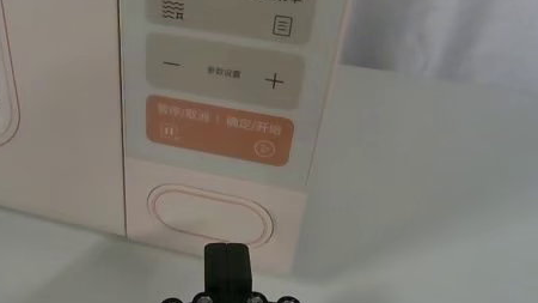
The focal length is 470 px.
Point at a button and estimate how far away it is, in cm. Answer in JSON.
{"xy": [188, 210], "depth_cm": 21.0}
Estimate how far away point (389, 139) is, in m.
0.34
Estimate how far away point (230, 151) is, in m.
0.19
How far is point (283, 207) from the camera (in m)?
0.20
